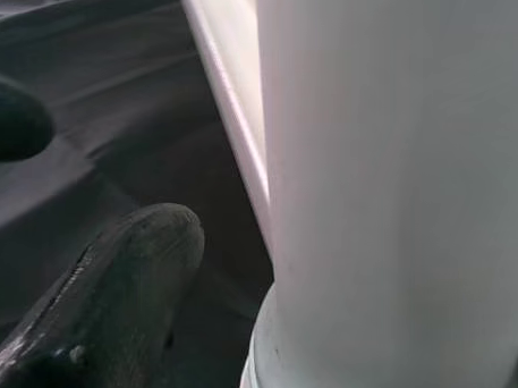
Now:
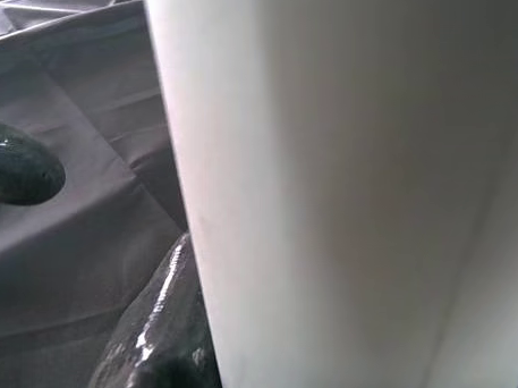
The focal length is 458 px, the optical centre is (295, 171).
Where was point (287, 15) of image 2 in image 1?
out of view
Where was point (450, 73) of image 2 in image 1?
out of view
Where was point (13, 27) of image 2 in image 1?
out of view
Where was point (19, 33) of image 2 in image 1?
out of view
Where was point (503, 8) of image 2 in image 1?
out of view
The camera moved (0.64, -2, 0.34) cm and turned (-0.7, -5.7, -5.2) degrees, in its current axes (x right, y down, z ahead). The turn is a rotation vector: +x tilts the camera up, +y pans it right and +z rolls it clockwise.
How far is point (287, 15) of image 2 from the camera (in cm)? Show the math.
In image 1: out of view, so can't triangulate
Depth by eye ≈ 4.3 cm
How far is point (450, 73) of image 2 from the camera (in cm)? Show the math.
In image 1: out of view, so can't triangulate
Depth by eye ≈ 4.3 cm
